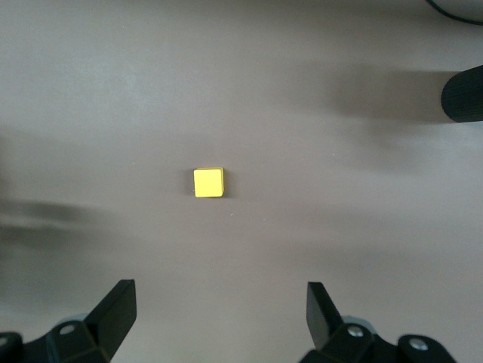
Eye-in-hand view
Operator: How much lateral travel brings the tool tip in line with the cube? Reply in plain English.
Robot: The horizontal offset in the image from the tool tip to the cube is 4.9 cm left.
Operator: up or down in the picture so the gripper points at the cube
Reply in plain English.
Robot: Judging by the wrist camera, the tool tip reaches alignment with the cube by moving up.
Operator: What distance separates the cube from the camera? Reply in plain English.
Robot: The distance from the camera to the cube is 53.1 cm.
